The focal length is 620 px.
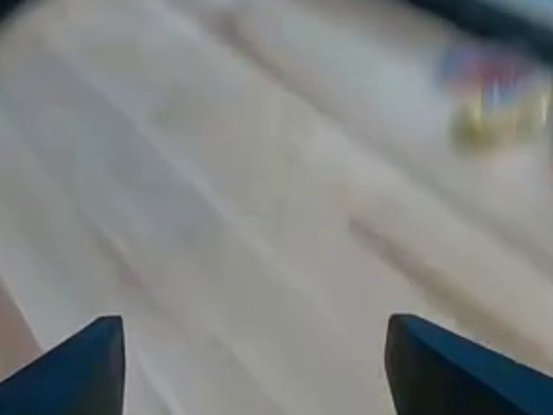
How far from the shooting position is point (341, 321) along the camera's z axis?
0.312m

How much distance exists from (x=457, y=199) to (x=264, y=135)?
126mm

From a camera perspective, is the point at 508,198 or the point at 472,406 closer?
the point at 472,406

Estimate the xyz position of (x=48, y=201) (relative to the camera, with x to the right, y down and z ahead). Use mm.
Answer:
(-159, -4, 415)

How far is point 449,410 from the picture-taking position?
0.086 meters

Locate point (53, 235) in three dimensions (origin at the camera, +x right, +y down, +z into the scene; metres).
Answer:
(-0.148, 0.019, 0.396)

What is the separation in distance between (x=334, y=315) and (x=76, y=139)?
0.240 meters

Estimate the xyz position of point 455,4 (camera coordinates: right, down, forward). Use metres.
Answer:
(0.108, -0.123, 0.396)

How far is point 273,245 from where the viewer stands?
34.8 cm

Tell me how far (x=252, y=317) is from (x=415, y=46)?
201 mm

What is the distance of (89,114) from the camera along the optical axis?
45.2 cm

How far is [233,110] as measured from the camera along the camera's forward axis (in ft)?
1.358

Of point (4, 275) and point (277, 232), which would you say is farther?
point (4, 275)

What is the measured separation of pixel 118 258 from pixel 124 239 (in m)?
0.013

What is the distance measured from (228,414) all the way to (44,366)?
0.773 ft

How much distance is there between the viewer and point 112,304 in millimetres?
353

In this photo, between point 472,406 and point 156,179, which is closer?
point 472,406

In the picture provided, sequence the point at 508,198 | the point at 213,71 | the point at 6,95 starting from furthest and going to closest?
1. the point at 6,95
2. the point at 213,71
3. the point at 508,198

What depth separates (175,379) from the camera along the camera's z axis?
317 mm

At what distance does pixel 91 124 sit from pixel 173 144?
78 mm

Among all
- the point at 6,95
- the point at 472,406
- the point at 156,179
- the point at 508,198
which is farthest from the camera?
the point at 6,95

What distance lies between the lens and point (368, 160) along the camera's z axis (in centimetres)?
36.2

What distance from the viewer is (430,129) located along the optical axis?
0.363m
